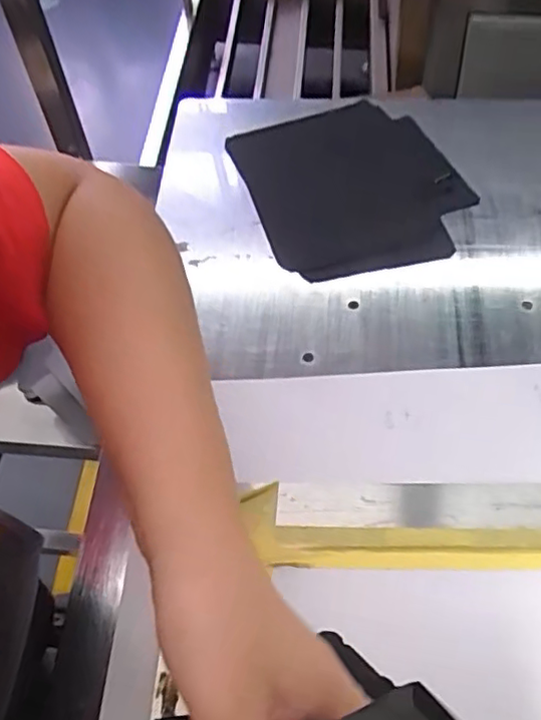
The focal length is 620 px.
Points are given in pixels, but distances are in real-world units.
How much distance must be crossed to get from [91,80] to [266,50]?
0.69 metres

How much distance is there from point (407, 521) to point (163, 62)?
206.4cm

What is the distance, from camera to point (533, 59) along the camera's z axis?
916mm

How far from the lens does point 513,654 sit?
28.1cm

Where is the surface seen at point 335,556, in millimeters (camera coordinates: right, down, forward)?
(36, 108, 324)

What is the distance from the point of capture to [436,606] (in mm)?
301

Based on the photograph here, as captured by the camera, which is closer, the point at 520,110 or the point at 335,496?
the point at 335,496

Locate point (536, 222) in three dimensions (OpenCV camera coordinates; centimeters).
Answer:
(20.5, -10.2, 48.3)

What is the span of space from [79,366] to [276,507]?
12.6 centimetres

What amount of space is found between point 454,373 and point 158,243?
193 mm

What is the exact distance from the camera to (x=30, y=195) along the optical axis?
320 mm

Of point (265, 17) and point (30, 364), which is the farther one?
point (265, 17)

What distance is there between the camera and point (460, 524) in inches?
12.83

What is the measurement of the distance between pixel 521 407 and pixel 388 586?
0.14m

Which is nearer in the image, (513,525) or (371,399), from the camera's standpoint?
(513,525)

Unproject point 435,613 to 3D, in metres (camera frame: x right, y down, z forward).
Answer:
(0.086, 0.133, 0.299)

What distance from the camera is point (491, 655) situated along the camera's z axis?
0.928ft

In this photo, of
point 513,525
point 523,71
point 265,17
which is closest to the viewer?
point 513,525

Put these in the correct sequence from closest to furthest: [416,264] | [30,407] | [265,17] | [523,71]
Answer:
1. [416,264]
2. [30,407]
3. [523,71]
4. [265,17]

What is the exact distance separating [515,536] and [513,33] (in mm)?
777

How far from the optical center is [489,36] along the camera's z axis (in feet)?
2.96

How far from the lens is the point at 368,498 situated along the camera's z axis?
344 mm

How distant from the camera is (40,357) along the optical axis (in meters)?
0.73
